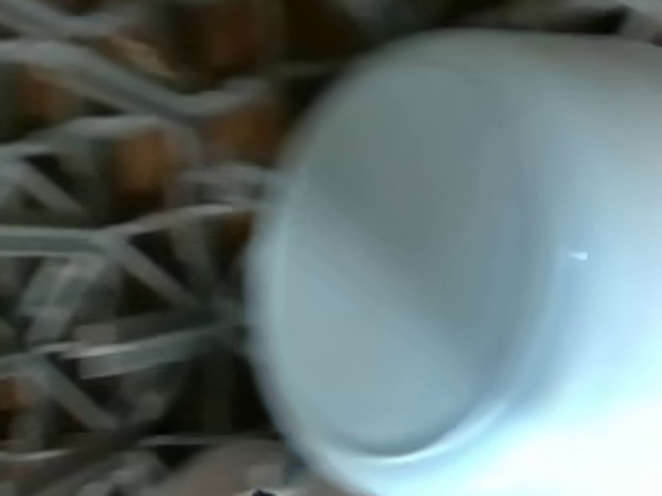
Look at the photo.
Please tell me the depth of the spot at pixel 279,288 as seen from the camera. A rough figure will do. Use a full sentence.
Measured from the camera, the spot at pixel 279,288 is 18 cm away.

What's the camera depth reading for the spot at pixel 443,298? A rough figure will do. Use a full sentence.
From the lens, the spot at pixel 443,298 is about 15 cm away.

Which is further off, the spot at pixel 127,73 or the spot at pixel 90,389? Use a full sentence.
From the camera's viewpoint, the farther of the spot at pixel 127,73 and the spot at pixel 90,389 is the spot at pixel 90,389.

Taking the spot at pixel 595,445 as the reference, how far behind it is the spot at pixel 235,487 in depth? A rough figure will do. Use a full sentence.
Subtracting the depth of the spot at pixel 595,445 from that of the spot at pixel 235,487 gives 7 cm.

Between the spot at pixel 279,288 and the spot at pixel 595,445, what's the distance? A rough figure will do. Use a full sentence.
A string stretched from the spot at pixel 279,288 to the spot at pixel 595,445 would measure 8 cm.

How far apart are the spot at pixel 443,298 and the spot at pixel 235,487 in real space, point to point? A rough figure will do. Use a full sentence.
The distance separating the spot at pixel 443,298 and the spot at pixel 235,487 is roughly 10 cm.

